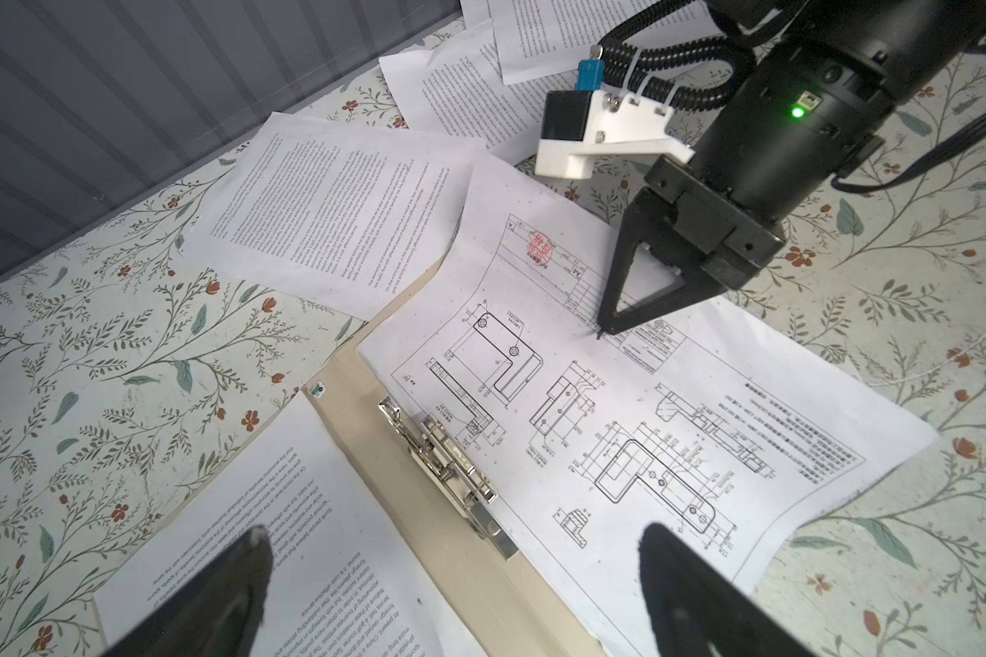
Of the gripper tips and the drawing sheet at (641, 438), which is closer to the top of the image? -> The drawing sheet at (641, 438)
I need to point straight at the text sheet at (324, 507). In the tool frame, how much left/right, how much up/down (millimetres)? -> Left: 96 mm and down: 150 mm
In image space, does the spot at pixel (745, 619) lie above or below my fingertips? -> Below
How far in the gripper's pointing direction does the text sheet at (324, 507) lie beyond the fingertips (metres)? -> 0.138 m
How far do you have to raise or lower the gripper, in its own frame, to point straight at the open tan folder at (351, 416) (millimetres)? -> Down: 106 mm
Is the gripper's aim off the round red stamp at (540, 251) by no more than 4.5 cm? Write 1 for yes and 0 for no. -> 0
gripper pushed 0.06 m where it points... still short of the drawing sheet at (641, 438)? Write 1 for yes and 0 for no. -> 1
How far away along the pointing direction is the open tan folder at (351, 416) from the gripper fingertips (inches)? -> 7.3 in
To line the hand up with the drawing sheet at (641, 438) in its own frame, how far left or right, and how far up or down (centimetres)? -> Right: 13.3 cm and down: 9.0 cm
